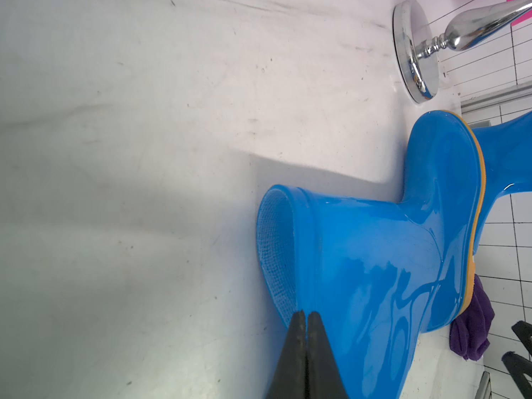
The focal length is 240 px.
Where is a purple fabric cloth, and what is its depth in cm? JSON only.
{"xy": [468, 342], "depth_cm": 39.5}
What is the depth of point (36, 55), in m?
0.080
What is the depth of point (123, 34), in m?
0.099
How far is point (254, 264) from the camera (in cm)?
13.7
